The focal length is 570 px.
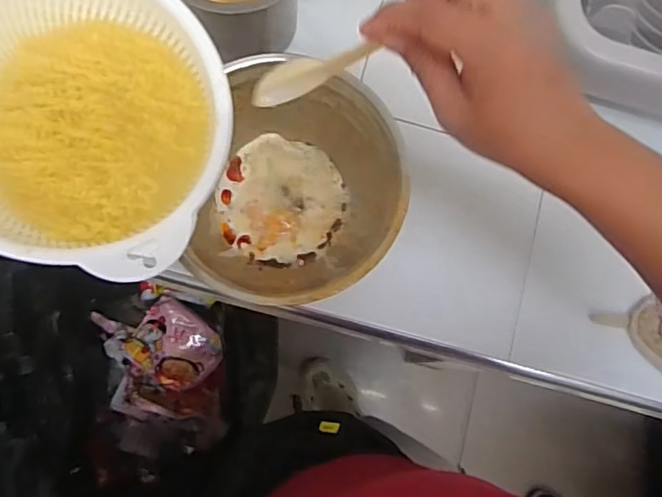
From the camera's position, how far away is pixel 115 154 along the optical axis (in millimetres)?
367

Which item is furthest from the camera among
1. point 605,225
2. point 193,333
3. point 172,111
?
point 193,333

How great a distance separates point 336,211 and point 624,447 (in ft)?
3.590

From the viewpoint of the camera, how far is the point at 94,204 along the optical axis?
0.360m

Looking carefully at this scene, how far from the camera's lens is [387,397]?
4.510ft

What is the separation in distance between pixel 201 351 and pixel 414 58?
847 mm

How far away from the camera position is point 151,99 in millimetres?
376

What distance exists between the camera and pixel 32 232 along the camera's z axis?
351 mm

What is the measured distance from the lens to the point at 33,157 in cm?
35.4

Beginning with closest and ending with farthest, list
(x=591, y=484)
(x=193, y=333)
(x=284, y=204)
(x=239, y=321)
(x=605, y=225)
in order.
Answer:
1. (x=605, y=225)
2. (x=284, y=204)
3. (x=239, y=321)
4. (x=193, y=333)
5. (x=591, y=484)

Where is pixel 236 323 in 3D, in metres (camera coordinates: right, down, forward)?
(-0.138, 0.110, 0.831)

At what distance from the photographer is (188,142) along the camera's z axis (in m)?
0.377

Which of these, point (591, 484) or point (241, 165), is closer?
point (241, 165)

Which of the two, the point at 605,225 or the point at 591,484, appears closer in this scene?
the point at 605,225

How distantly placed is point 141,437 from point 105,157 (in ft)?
2.420

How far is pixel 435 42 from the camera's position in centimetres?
25.8

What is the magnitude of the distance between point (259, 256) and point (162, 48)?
19.9 centimetres

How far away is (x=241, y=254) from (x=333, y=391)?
2.744ft

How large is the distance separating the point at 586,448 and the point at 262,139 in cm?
115.4

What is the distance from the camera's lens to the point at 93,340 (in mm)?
1045

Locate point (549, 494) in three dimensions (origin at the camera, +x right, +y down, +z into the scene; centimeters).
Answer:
(50.2, 56.7, 130.3)

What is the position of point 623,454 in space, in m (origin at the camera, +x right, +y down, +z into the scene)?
(0.651, 0.458, 1.263)

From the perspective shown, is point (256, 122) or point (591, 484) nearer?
point (256, 122)
